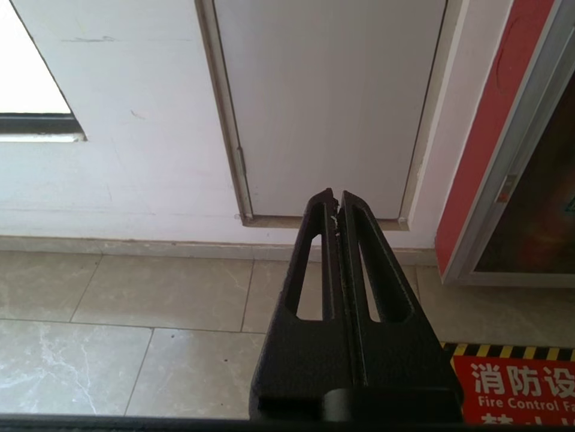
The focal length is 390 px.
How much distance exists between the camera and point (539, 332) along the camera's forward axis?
1195mm

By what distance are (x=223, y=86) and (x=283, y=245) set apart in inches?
24.38

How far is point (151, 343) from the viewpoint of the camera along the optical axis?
127.8cm

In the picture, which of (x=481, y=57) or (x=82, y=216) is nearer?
(x=481, y=57)

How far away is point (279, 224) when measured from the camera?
4.408 feet

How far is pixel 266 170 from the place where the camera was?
1198 mm

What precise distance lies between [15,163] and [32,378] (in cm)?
67.1

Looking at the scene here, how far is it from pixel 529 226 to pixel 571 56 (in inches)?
18.16

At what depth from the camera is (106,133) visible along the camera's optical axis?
3.653 ft

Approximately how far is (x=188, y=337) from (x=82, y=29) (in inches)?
36.02

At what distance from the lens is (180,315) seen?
133.8 cm

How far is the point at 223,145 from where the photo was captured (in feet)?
3.600

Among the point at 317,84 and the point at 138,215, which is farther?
the point at 138,215

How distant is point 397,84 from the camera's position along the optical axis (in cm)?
95.6

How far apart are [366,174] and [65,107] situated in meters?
0.899

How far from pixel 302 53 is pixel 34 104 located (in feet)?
2.616

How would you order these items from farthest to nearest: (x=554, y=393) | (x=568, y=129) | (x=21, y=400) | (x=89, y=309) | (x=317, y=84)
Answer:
1. (x=89, y=309)
2. (x=21, y=400)
3. (x=554, y=393)
4. (x=317, y=84)
5. (x=568, y=129)

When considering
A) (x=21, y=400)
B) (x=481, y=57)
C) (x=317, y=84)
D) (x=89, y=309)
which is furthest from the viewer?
(x=89, y=309)

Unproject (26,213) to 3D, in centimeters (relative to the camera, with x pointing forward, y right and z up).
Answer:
(140.8, -92.2, 0.9)

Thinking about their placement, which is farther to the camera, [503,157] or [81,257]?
[81,257]

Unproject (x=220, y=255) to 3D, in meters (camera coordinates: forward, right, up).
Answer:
(1.467, -0.249, -0.147)

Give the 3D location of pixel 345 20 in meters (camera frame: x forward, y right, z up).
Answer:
(0.855, 0.128, 0.430)

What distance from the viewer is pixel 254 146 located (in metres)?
1.135
